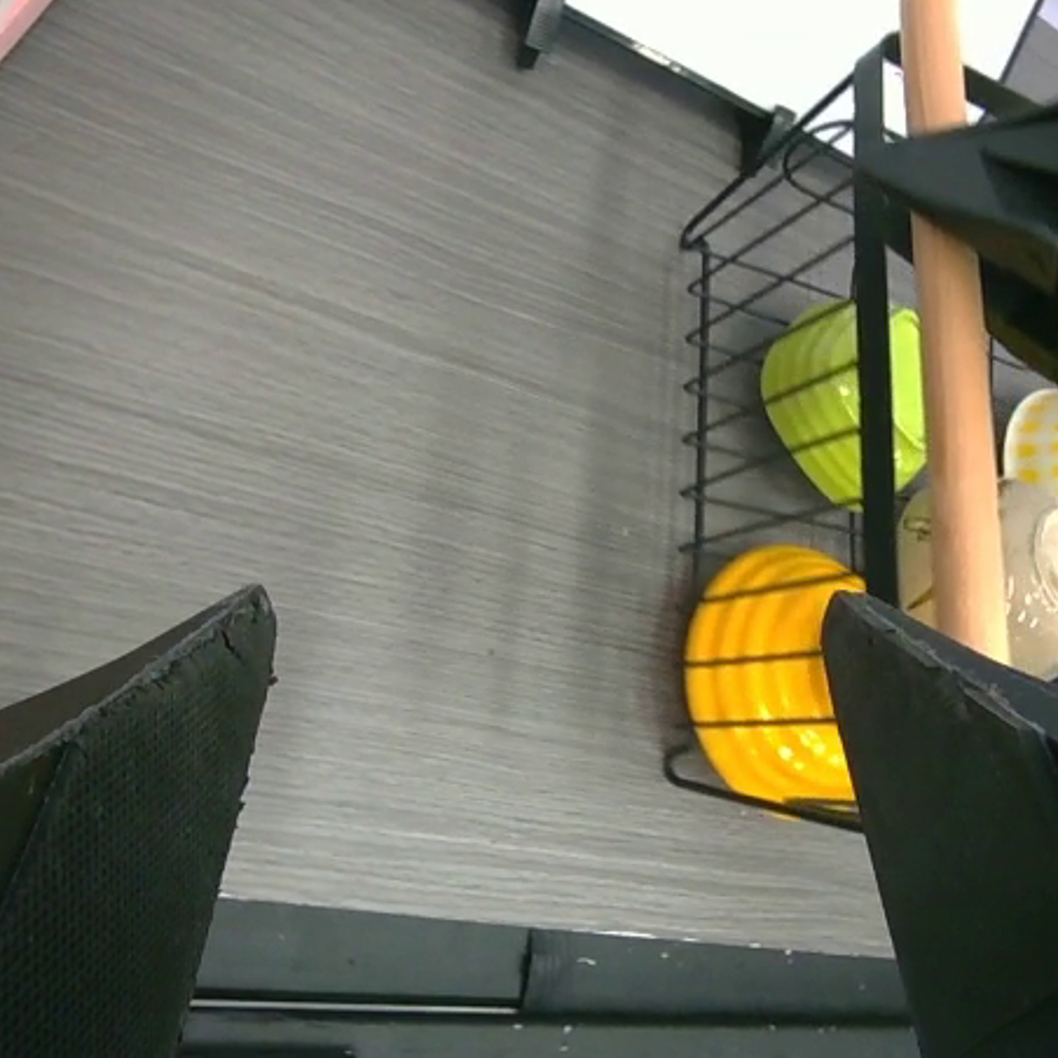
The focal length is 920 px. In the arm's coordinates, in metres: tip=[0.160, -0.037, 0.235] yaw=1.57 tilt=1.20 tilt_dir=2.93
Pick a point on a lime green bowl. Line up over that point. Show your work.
Lime green bowl: pixel (813, 401)
Going straight down, the gripper lands at: (270, 692)
Offset right in the image: about 0.220 m
Offset up in the image: about 0.134 m
Image right, in the arm's axes = (cos(yaw), sin(yaw)) = (cos(1.57), sin(1.57)) = (0.001, 1.000)
Image up, in the arm's axes = (-sin(yaw), cos(yaw)) = (-1.000, 0.001)
Move = offset right * image right + offset up * image up = 0.220 * (0.001, 1.000) + 0.134 * (-1.000, 0.001) = (-0.134, 0.220) m
Target = tip + move = (0.160, -0.037) + (-0.134, 0.220) = (0.026, 0.183) m
Distance to move = sqrt((-0.134)^2 + 0.220^2) = 0.258 m
Lined up already (within 0.02 m)? 0.258 >= 0.02, so no
